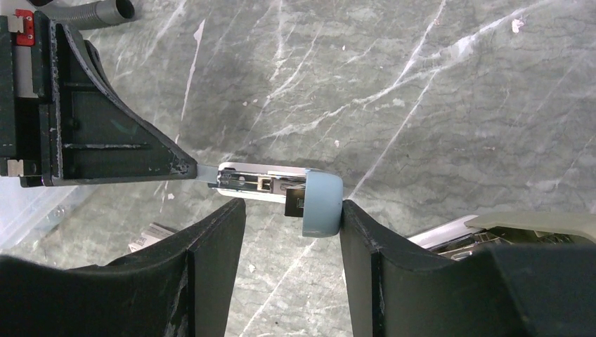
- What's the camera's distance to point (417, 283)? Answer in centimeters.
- I'd say 4.7 cm.
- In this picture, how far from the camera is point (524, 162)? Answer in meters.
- The depth is 0.192 m.
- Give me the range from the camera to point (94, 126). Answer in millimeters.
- Estimated at 196 mm.
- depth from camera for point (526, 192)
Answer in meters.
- 0.192 m.
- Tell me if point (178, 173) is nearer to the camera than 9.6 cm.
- nope
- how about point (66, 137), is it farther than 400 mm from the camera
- nope
